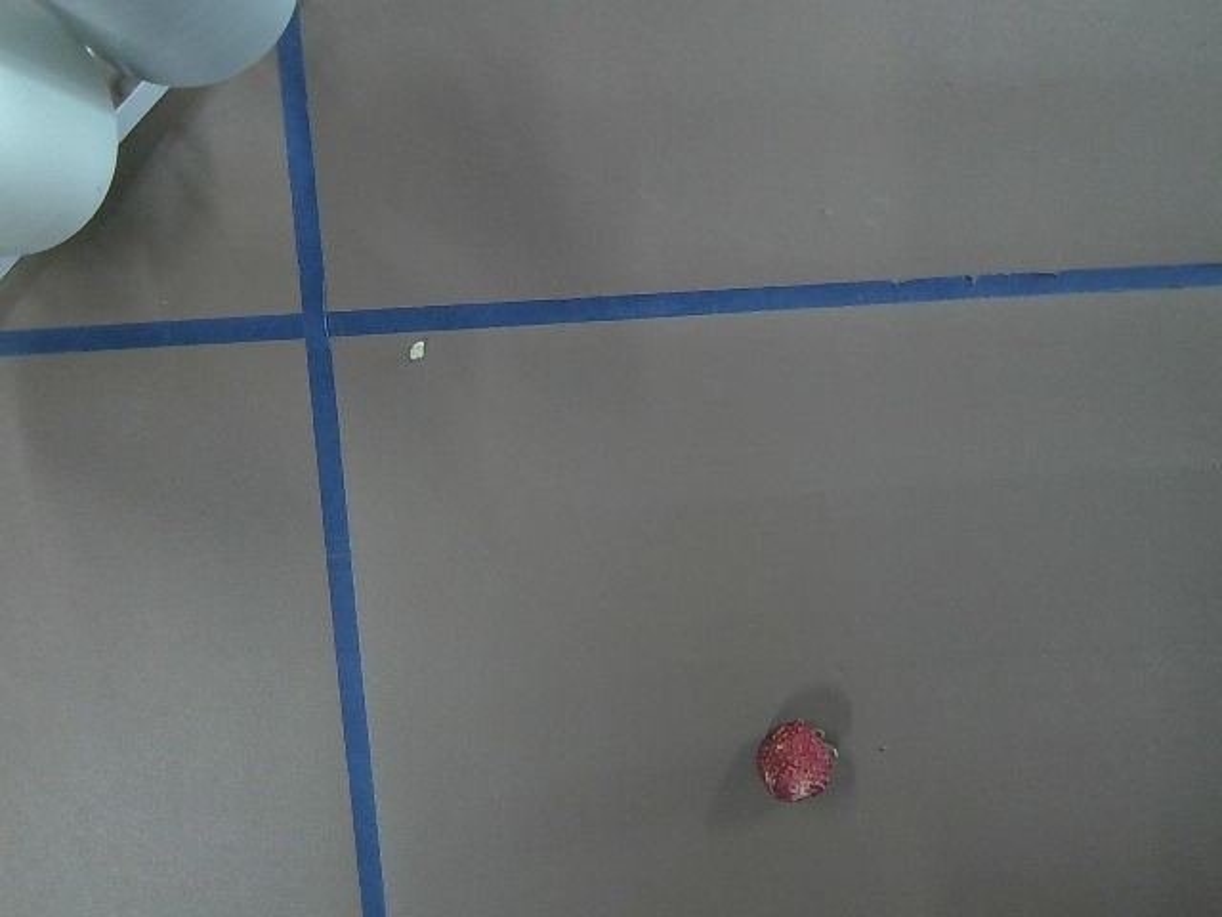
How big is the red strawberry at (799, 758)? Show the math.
Actual size ≈ 3.1 cm
Edge pixels: (765, 786), (824, 740)
Size in pixels = √((824 − 765)² + (786 − 740)²) = 75 px
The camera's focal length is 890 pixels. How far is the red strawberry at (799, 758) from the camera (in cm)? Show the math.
Depth = focal length × actual size ÷ size in pixels = 890 × 3.1 ÷ 75 = 36.8 cm
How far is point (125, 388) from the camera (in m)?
0.35
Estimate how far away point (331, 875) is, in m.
0.38
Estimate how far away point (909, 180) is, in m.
0.36
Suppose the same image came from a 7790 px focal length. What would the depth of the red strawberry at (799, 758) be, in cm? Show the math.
Depth = focal length × actual size ÷ size in pixels = 7790 × 3.1 ÷ 75 = 322.0 cm
